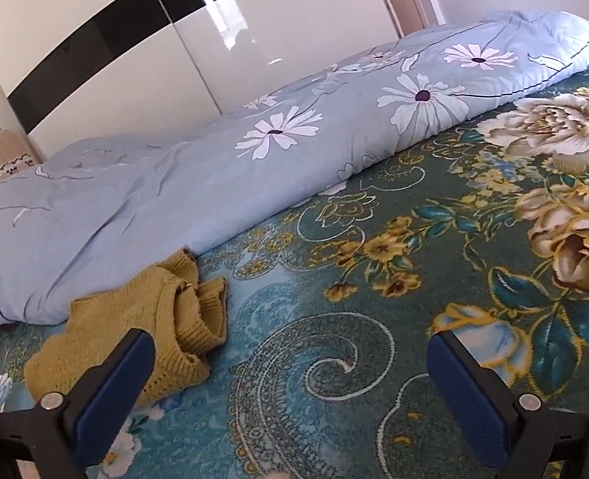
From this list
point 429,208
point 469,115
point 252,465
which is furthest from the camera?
point 469,115

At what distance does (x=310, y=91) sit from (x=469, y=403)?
779 mm

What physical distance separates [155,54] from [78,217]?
110.7cm

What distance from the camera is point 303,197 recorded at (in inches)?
18.41

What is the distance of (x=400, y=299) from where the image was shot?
0.269 metres

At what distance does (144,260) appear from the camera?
486mm

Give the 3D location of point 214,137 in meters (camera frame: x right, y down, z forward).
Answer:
(-0.209, -0.268, 0.811)

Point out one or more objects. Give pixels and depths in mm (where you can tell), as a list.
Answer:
- bedspread (335,366): 246 mm
- mustard sweater (160,337)

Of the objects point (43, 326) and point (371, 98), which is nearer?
point (371, 98)

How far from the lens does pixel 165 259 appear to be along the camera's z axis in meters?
0.475

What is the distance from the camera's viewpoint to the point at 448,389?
0.287 feet

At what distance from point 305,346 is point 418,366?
102mm

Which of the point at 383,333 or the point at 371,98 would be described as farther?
the point at 371,98

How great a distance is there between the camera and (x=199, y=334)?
28.6 cm

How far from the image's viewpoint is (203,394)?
27.6 centimetres

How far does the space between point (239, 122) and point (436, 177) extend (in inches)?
23.66

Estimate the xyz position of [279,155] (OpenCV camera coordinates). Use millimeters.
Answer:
(-24, -132, 504)

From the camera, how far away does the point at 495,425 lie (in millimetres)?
60
